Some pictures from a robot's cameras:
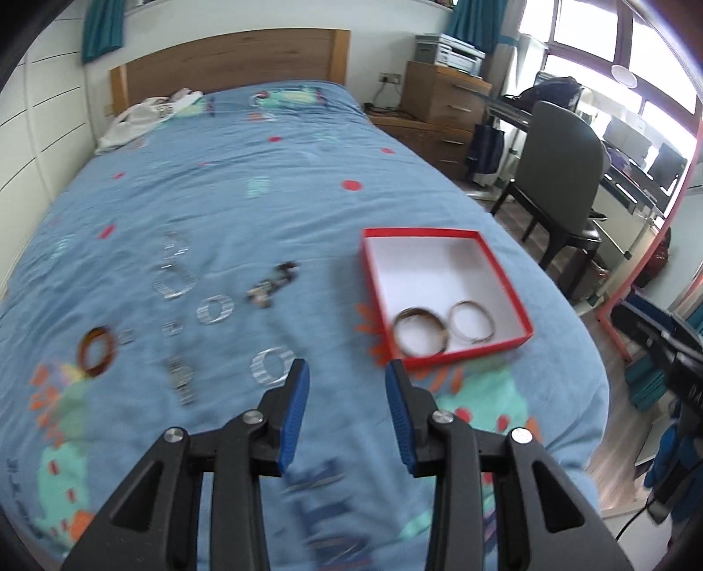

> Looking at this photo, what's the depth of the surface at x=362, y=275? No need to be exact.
approximately 0.37 m
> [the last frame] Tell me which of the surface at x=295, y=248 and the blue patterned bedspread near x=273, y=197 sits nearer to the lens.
the surface at x=295, y=248
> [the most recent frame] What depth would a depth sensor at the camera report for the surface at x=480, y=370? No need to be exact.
approximately 0.29 m
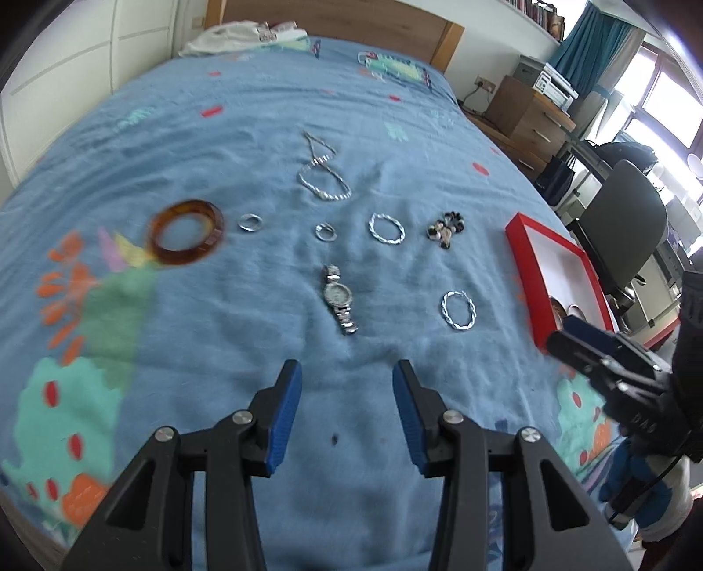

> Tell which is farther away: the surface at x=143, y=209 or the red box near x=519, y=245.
the red box near x=519, y=245
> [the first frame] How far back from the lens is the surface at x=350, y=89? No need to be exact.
approximately 1.45 m
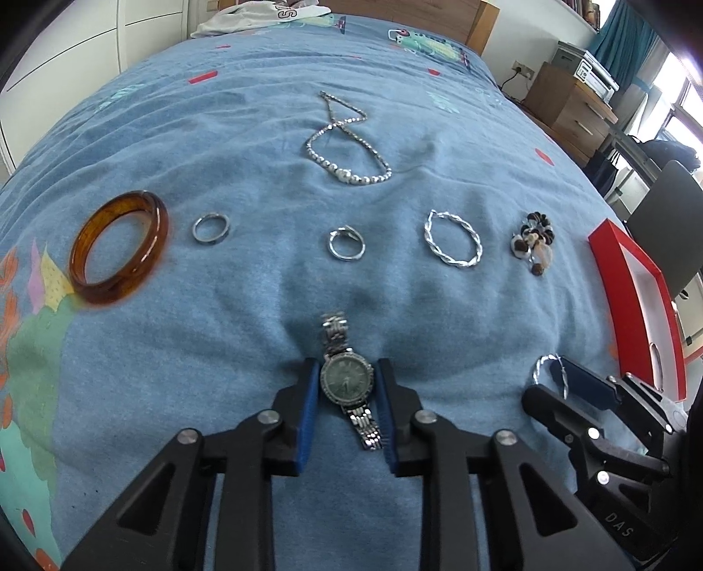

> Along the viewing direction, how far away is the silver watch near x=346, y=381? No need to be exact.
approximately 0.11 m
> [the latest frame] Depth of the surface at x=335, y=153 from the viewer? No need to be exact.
approximately 0.17 m
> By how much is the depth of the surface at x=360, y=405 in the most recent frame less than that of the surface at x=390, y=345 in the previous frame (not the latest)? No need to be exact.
0.11 m
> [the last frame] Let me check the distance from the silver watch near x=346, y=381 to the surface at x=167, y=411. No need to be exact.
approximately 0.08 m
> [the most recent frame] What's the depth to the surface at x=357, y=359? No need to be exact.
approximately 0.11 m
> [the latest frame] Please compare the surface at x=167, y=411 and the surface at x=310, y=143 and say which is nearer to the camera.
the surface at x=167, y=411
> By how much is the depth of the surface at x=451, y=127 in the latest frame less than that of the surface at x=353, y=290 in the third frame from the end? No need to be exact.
0.11 m
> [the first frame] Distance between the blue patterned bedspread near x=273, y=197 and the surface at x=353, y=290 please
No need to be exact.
approximately 0.27 m
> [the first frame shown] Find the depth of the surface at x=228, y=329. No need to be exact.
approximately 0.30 m
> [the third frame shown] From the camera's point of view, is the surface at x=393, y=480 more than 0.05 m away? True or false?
true
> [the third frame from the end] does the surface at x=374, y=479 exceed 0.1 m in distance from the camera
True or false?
true
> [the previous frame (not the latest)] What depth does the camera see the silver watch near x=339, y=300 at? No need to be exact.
approximately 0.22 m
